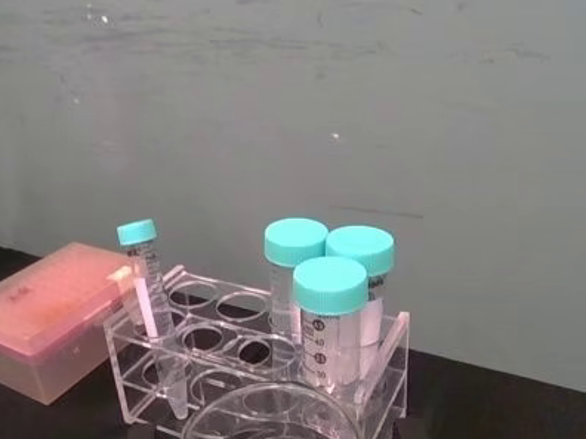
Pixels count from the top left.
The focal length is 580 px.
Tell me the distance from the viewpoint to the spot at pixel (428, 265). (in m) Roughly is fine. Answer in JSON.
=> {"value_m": 0.69}
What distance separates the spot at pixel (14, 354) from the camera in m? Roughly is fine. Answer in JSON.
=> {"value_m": 0.35}
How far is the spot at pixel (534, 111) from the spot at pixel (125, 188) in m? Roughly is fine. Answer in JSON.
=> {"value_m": 0.56}
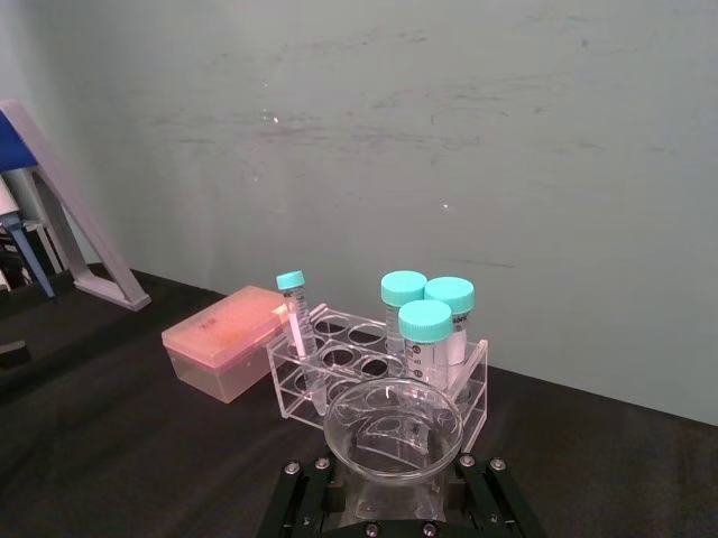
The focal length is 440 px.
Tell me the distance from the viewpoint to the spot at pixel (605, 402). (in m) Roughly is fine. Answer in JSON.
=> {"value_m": 0.35}
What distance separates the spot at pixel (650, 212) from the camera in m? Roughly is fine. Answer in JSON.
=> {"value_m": 0.53}
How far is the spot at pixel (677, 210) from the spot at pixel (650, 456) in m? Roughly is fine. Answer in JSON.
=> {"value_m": 0.34}
